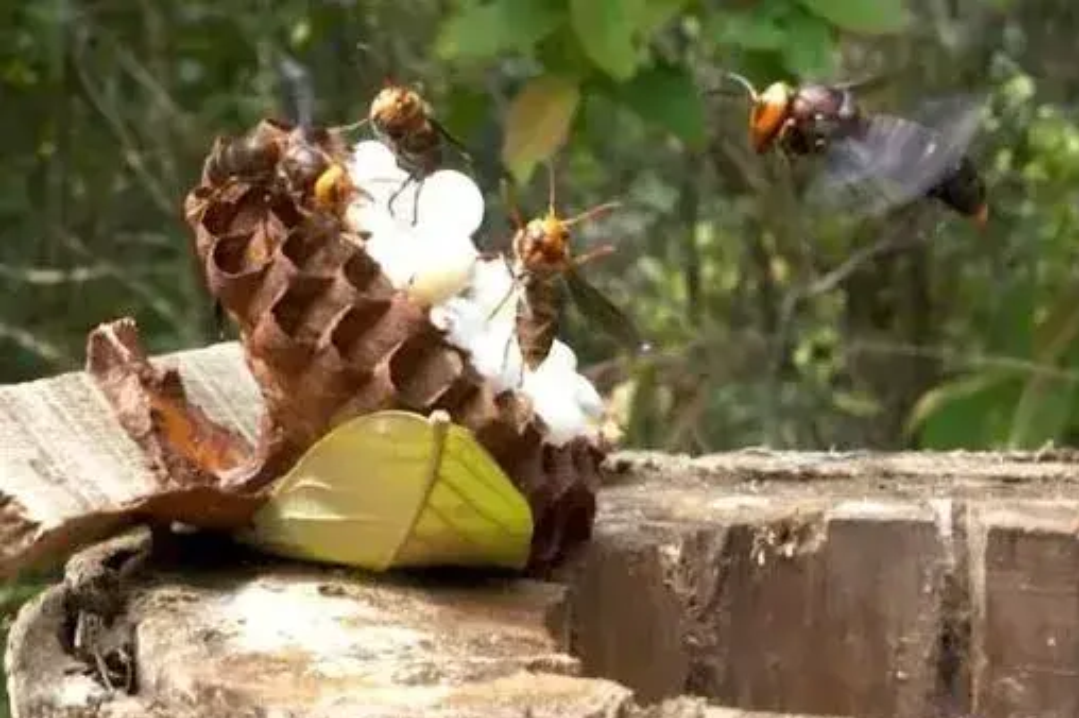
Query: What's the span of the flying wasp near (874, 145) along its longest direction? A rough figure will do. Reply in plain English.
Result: The longest visible dimension of the flying wasp near (874, 145) is 4 centimetres.
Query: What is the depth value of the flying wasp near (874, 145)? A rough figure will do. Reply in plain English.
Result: Relative to the camera, the flying wasp near (874, 145) sits at a depth of 56 centimetres.
